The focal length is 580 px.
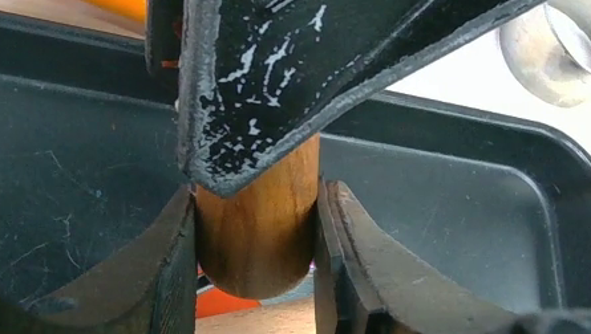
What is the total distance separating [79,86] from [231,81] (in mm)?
153

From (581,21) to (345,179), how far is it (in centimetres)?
18.3

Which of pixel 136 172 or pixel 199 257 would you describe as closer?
pixel 199 257

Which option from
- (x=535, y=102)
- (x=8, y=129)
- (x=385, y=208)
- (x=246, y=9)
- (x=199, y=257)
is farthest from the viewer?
(x=535, y=102)

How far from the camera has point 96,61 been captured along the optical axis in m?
0.213

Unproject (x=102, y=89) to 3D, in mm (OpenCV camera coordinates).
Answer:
(-77, -31, 225)

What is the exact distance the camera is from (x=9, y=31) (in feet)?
0.654

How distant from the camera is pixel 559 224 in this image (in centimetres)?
27.6

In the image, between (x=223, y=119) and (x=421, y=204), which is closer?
(x=223, y=119)

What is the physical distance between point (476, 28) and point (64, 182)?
170 millimetres

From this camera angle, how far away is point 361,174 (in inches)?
10.01

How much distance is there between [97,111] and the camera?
0.223 metres

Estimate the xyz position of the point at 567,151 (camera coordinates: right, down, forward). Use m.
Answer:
(0.124, -0.007, 0.268)

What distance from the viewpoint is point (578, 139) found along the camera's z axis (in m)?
0.303

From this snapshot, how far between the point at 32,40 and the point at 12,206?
6.1 cm

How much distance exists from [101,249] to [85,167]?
0.105 feet

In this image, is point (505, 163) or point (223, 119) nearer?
point (223, 119)

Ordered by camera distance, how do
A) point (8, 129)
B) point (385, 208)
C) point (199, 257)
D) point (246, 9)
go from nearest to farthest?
1. point (246, 9)
2. point (199, 257)
3. point (8, 129)
4. point (385, 208)

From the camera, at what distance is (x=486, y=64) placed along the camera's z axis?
0.300 m

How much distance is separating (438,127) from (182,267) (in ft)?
0.567

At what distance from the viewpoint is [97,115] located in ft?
0.730

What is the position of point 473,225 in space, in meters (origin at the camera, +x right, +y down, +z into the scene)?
(0.080, 0.026, 0.265)

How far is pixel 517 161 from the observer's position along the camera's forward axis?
27.8 centimetres
